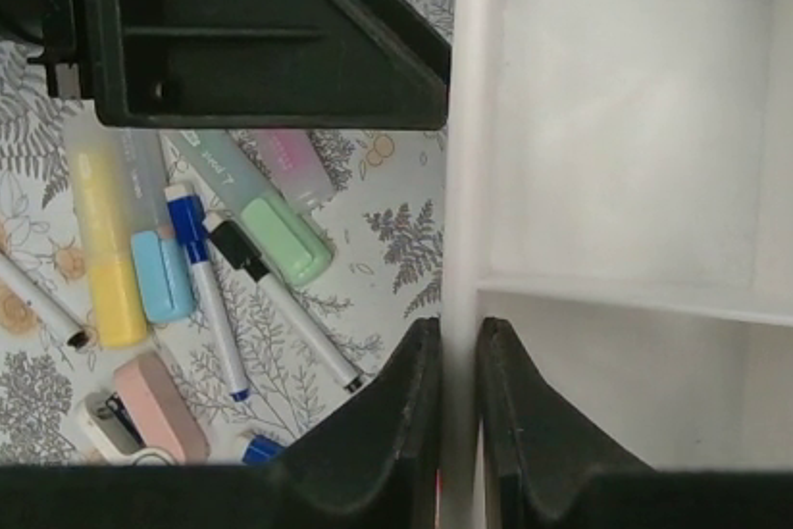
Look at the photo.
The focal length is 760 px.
[request] Looking at this photo, which direction (right or left) should the gripper shift to avoid the white divided tray near x=767, y=174?
[reply] left
[request] in this photo, which way does the white divided tray near x=767, y=174 have to slide to end up at the small pink stapler: right or left?
[reply] left
[request] The white divided tray near x=767, y=174 won't move. To reach it, does the small pink stapler go up or down in the image?
[reply] up
